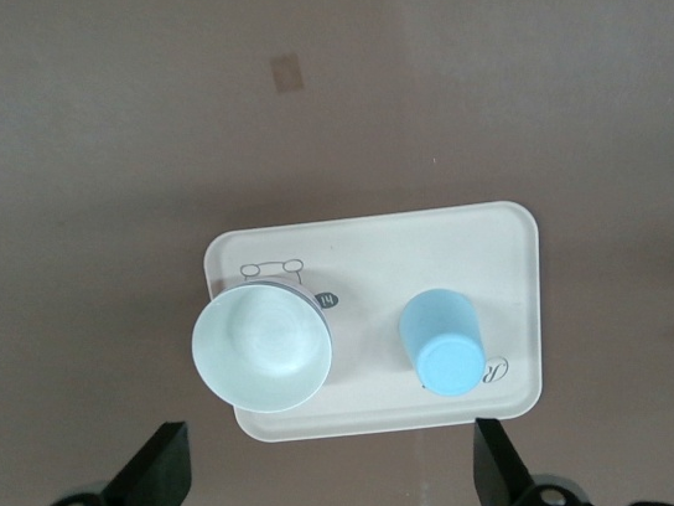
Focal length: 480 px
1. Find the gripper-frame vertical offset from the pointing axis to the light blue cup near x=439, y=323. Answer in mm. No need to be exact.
down 21
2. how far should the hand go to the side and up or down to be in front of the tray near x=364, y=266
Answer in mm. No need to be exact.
right 10 and up 20
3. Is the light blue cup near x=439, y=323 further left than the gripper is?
No.
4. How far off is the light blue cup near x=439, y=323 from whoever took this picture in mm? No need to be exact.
397
